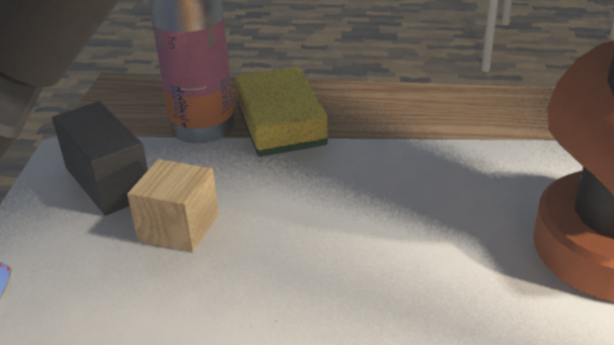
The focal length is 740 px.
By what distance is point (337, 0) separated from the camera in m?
2.92

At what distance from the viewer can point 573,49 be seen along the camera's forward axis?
2.51m

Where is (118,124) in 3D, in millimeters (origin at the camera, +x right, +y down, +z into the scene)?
(-145, -36, 577)

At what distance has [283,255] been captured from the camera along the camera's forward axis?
1.717 feet

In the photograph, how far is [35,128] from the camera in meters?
2.21

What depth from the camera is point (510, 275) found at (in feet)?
1.63

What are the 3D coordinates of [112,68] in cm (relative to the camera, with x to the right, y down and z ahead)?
(-64.4, -34.7, 250.5)

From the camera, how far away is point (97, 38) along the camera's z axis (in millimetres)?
2695

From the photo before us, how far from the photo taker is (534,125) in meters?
0.65

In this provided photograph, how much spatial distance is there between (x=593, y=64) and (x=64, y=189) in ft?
1.32

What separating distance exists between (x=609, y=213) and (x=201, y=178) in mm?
274

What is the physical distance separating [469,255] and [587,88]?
140mm

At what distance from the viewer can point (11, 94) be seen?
0.938ft

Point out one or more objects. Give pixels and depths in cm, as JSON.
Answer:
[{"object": "bottle", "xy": [194, 55], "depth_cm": 59.7}, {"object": "box", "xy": [100, 155], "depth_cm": 54.4}, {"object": "block", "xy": [174, 204], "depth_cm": 50.7}, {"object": "sponge", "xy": [281, 111], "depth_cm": 62.5}]
